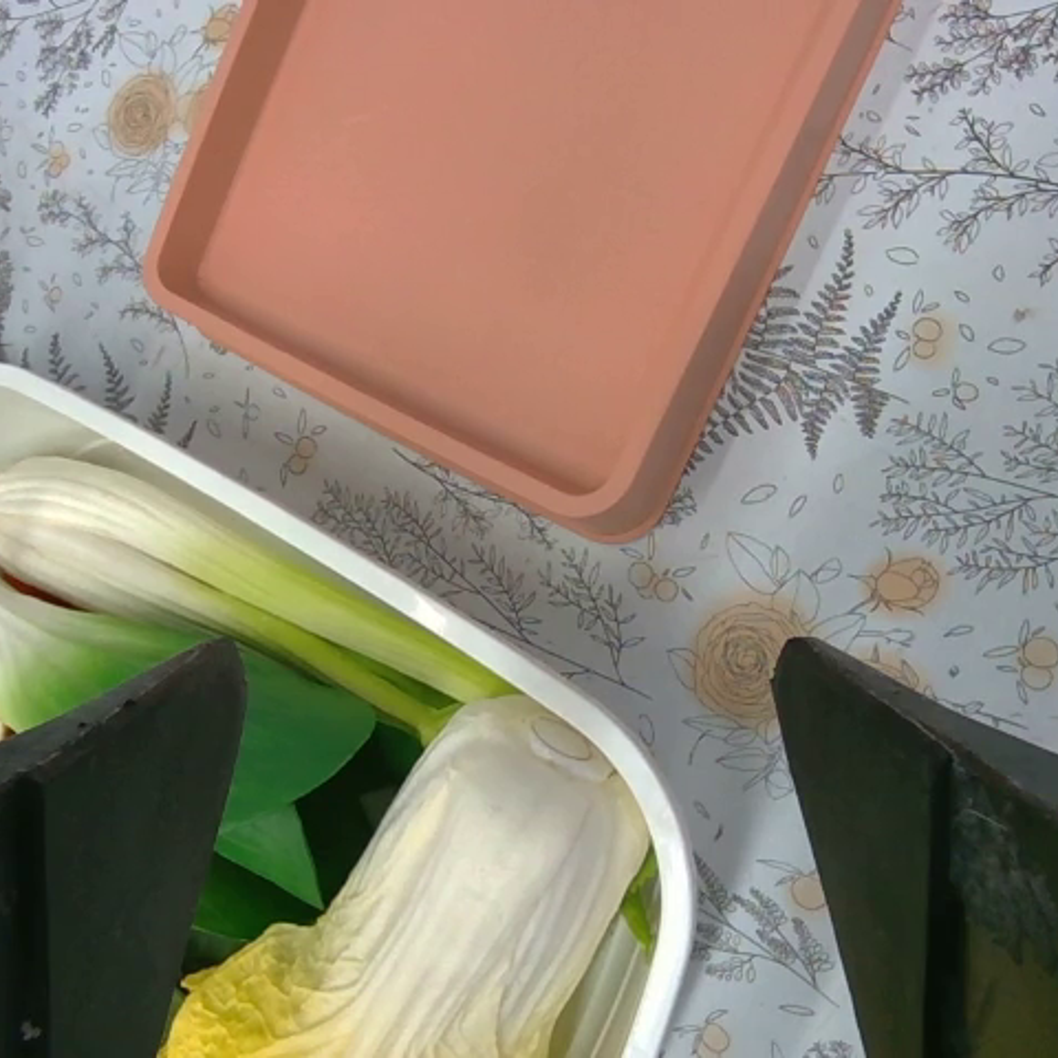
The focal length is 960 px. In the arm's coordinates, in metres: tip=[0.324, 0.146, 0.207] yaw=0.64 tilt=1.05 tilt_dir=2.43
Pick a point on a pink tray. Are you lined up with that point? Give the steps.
Pink tray: at (494, 181)
Spot straight below the gripper: (713, 661)
Offset right in the picture ≈ -0.073 m
Offset up in the picture ≈ 0.179 m
Picture right, in the arm's axes = (cos(yaw), sin(yaw)) = (cos(0.64), sin(0.64)) = (0.802, 0.597)
Picture up, in the arm's axes = (-sin(yaw), cos(yaw)) = (-0.597, 0.802)
Move = offset right * picture right + offset up * picture up = -0.073 * (0.802, 0.597) + 0.179 * (-0.597, 0.802) = (-0.165, 0.100) m
Target = tip + move = (0.324, 0.146) + (-0.165, 0.100) = (0.159, 0.246) m
Distance to move = sqrt((-0.165)^2 + 0.100^2) = 0.193 m
Lined up (within 0.02 m)? 0.193 >= 0.02, so no
